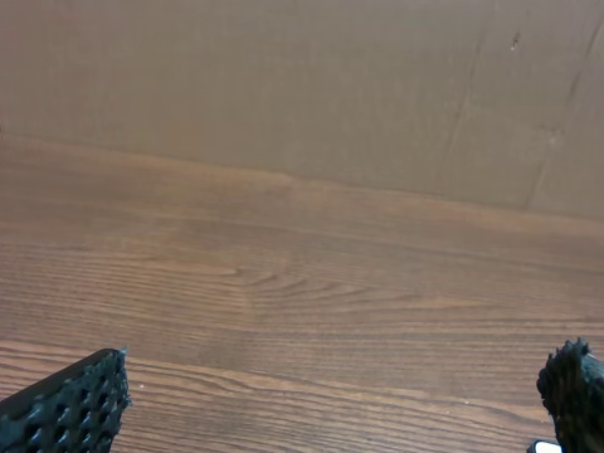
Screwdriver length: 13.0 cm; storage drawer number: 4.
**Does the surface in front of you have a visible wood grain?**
Yes, it does.

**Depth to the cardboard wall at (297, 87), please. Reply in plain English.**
The cardboard wall at (297, 87) is at a depth of 22.5 inches.

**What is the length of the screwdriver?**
13.0 cm

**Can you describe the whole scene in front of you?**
I see a brown wood-grain surface with a plain, brownish cardboard-like panel behind it. Dark, textured gripper fingers show at the lower left and lower right corners, and a small part of something white and dark is at the bottom edge near the right one. The middle of the surface is empty.

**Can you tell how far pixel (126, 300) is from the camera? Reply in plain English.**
From the viewpoint of this photo, pixel (126, 300) is 13.9 inches away.

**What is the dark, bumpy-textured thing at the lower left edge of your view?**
It is one of my gripper's fingers.

